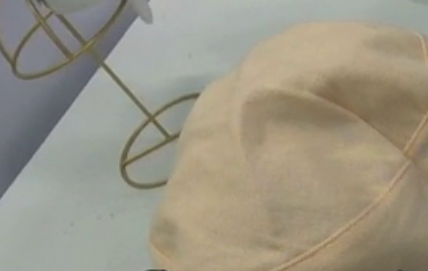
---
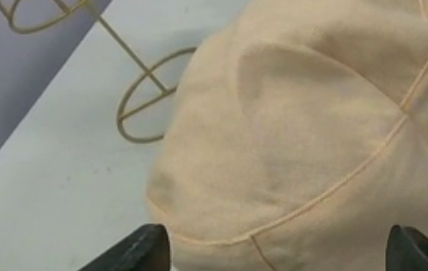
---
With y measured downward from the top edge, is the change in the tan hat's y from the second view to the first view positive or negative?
Positive.
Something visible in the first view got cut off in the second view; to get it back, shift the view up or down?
Up.
